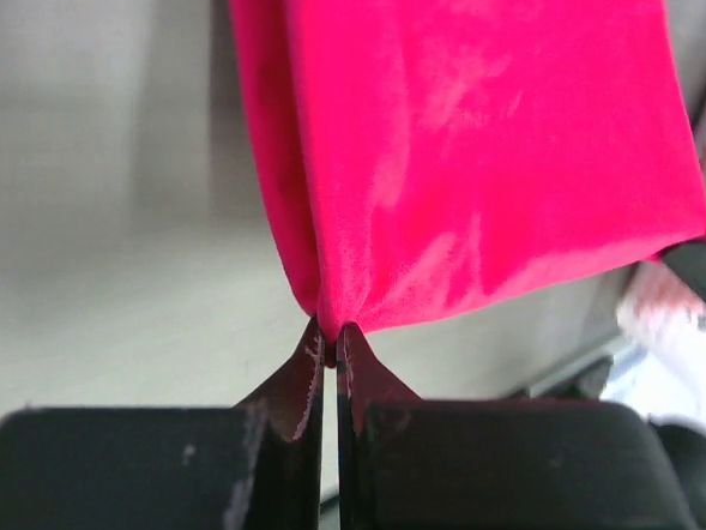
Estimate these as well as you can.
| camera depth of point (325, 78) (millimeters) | 150 |
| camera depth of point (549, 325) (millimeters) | 403 |
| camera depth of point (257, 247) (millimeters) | 189 |
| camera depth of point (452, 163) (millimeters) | 184 |
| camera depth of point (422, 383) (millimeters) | 310 |
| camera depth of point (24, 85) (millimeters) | 124 |
